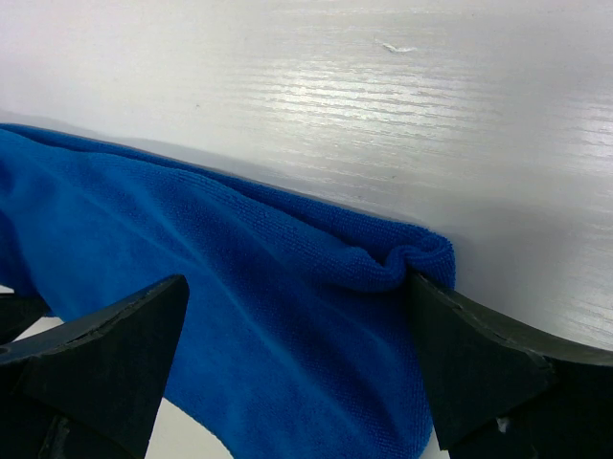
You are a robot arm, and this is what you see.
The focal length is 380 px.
How far from the camera would you say the blue towel at pixel (x=294, y=365) is (centimetres)? Round it. Answer in JSON.
=> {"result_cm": 18}
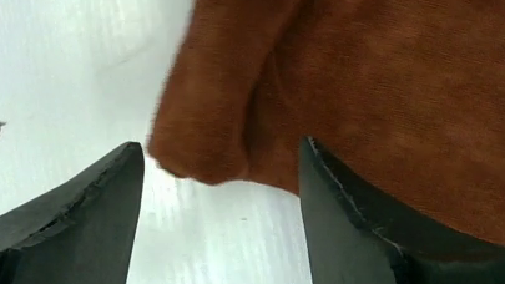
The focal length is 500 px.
How far from the camera would you say the rust-brown terry cloth towel at pixel (x=443, y=36) is (centimetres)? Round it. Answer in JSON.
=> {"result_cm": 22}
